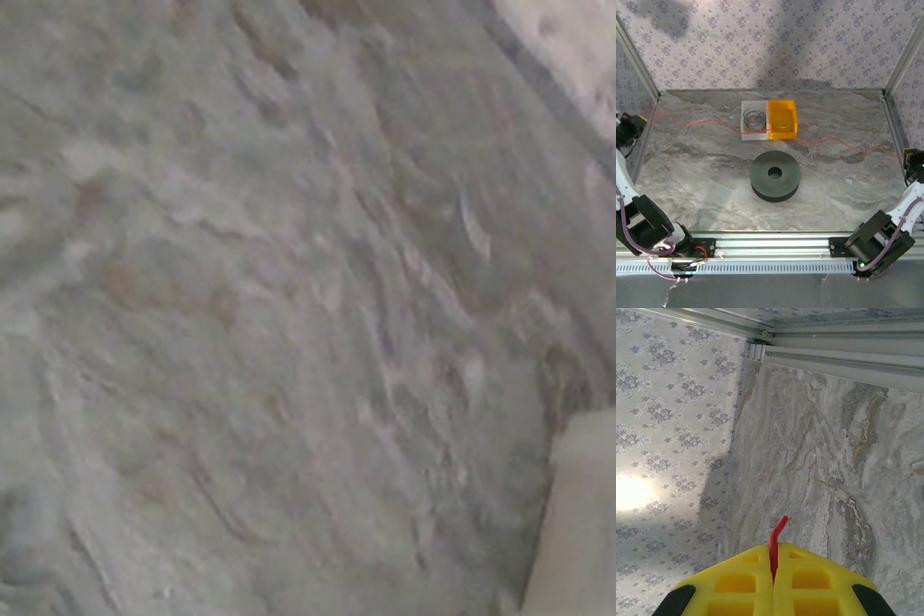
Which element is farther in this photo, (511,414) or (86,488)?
(511,414)

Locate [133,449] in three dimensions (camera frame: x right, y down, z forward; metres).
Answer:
(-0.057, 0.047, 0.402)

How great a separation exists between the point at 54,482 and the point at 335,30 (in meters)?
0.233

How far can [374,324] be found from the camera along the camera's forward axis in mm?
487

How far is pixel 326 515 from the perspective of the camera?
1.481 ft

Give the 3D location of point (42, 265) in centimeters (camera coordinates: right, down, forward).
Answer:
(-8.5, -1.4, 39.1)

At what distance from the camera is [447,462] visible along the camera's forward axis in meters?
0.502

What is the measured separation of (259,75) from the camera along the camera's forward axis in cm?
46.7

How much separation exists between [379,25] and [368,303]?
0.132 metres

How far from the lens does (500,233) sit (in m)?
0.554

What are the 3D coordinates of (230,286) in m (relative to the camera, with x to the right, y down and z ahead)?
(-0.028, -0.008, 0.440)

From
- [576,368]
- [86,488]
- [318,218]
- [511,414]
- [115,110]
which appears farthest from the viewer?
[576,368]

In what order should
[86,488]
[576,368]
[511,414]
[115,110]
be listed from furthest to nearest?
[576,368] → [511,414] → [115,110] → [86,488]

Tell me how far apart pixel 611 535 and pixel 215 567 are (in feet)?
0.599

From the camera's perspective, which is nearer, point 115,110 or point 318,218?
point 115,110

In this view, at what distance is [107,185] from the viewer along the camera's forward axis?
0.412 m

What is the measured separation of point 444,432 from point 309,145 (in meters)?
0.137

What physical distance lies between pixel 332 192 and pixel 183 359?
0.350ft

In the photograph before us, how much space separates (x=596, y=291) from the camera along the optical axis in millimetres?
601

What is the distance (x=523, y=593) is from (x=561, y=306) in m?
0.146

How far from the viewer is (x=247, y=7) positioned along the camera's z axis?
18.52 inches

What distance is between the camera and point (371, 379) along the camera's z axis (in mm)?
480

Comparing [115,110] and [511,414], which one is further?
[511,414]
